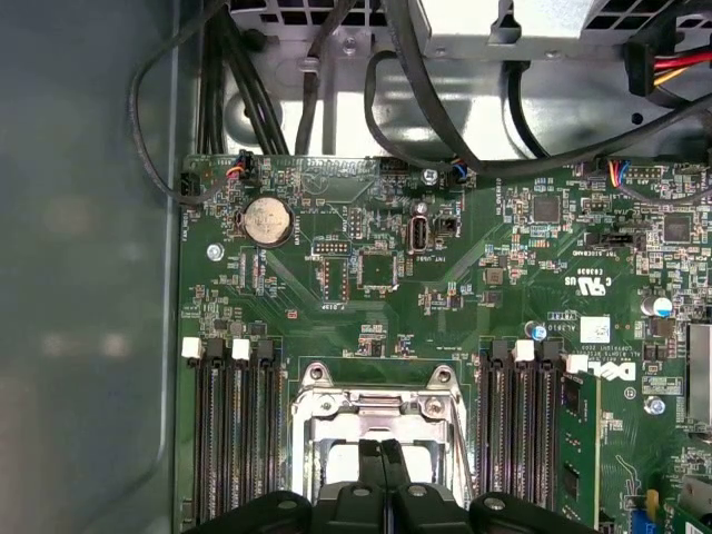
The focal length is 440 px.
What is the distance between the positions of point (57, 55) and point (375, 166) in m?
0.12

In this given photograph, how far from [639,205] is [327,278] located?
0.465ft

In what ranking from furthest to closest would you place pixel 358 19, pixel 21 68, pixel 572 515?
pixel 358 19, pixel 572 515, pixel 21 68

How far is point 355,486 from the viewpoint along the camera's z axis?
0.12m

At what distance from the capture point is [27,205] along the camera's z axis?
4.35 inches

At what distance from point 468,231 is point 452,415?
80 mm

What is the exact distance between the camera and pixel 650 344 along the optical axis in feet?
0.63

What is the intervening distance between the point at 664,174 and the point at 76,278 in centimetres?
23.4

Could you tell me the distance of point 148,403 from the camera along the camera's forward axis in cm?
17.7

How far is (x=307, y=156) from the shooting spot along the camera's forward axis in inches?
7.71

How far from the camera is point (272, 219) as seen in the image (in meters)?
0.19

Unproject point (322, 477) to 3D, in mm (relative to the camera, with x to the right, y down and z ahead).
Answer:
(-14, 87, 185)

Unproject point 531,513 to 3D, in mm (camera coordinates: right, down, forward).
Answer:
(40, 55, 99)

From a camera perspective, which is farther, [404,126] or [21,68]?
[404,126]

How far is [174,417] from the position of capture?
193 mm

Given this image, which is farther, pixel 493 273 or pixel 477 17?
pixel 493 273

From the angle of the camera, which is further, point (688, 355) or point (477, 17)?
point (688, 355)

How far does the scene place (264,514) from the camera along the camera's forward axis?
0.318ft

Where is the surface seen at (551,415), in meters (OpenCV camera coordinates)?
(0.083, 0.061, 0.187)

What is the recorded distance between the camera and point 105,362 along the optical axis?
146 mm

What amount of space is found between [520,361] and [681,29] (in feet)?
0.56

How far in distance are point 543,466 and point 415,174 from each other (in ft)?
0.45

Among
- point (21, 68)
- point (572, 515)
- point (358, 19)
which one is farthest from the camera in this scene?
point (358, 19)
